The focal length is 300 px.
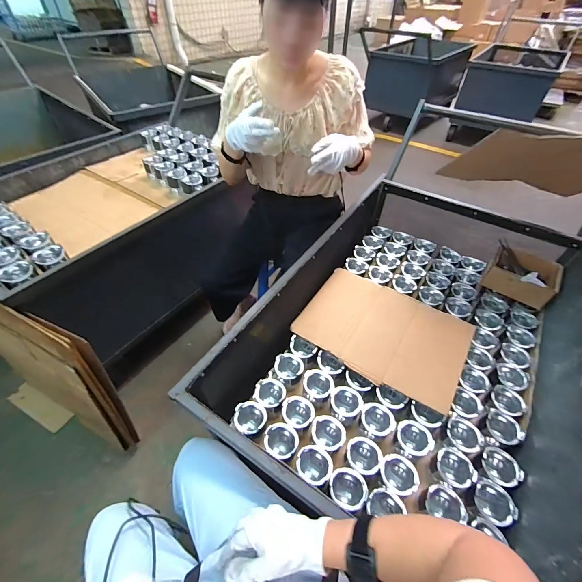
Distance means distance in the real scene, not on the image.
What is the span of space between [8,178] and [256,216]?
3.564 feet

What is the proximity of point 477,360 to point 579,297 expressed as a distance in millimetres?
330

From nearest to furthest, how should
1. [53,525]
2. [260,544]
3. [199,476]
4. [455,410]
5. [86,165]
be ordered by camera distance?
[260,544] → [199,476] → [455,410] → [53,525] → [86,165]

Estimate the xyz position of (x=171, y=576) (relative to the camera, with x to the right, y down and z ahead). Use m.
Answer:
(-0.206, 0.492, 0.507)

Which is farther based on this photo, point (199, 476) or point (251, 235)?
point (251, 235)

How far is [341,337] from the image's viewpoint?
96.7 cm

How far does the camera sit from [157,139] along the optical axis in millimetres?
1538

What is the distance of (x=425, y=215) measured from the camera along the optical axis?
185.1 cm

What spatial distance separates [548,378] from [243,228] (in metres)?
1.152

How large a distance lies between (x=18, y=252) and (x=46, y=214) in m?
0.269

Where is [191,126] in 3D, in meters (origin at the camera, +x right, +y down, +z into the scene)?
(-0.696, -1.153, 2.118)

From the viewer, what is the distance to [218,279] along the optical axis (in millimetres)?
1305

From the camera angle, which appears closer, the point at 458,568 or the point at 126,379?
the point at 458,568

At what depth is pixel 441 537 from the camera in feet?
1.043

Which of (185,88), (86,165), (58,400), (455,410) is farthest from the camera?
(185,88)

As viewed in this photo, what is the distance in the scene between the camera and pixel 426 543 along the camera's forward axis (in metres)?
0.322

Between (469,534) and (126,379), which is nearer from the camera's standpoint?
(469,534)

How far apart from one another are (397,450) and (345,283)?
1.833 ft

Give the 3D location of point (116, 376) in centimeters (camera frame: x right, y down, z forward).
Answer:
(-74.3, 36.6, 126.5)

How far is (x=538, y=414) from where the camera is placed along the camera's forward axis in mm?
825

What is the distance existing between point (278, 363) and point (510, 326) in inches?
33.09

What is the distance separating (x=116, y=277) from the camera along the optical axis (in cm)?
109.6

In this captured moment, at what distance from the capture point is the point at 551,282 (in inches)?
42.71
